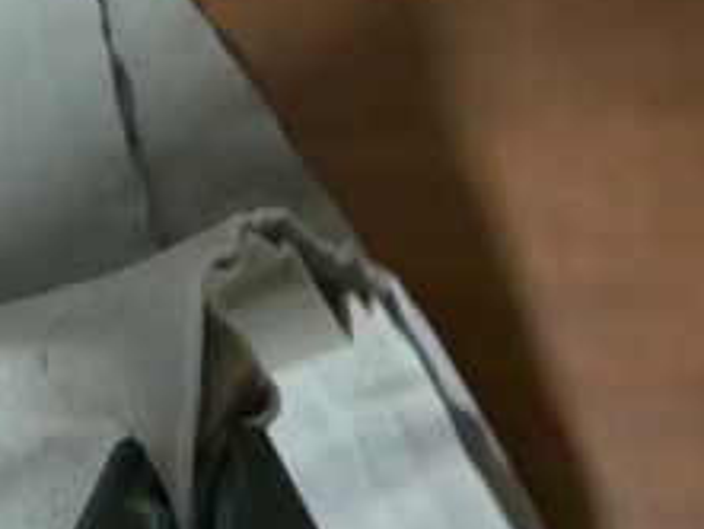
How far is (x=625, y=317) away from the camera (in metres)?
0.237

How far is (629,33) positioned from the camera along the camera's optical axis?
0.774 ft

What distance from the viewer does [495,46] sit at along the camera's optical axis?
240 mm

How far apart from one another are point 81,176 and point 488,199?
0.100 metres

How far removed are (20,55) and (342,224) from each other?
0.096m

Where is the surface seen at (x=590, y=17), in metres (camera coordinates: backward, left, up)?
(-0.237, -0.053, 0.056)

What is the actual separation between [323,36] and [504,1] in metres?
0.043

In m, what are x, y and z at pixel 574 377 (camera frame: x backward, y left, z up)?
(-0.238, -0.047, -0.024)

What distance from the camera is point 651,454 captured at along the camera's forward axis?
0.236 m

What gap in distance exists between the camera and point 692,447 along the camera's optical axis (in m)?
0.235

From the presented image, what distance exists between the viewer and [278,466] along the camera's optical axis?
3.39 inches

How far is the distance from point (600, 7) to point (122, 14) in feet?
0.376

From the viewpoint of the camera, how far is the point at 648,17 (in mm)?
235

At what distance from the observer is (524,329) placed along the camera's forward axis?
240 mm

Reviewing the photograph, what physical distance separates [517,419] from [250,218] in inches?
2.92

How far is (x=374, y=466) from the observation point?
234 mm

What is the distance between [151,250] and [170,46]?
0.051 meters

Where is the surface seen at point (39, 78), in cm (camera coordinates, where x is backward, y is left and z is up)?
(-25.7, 8.1, 4.8)
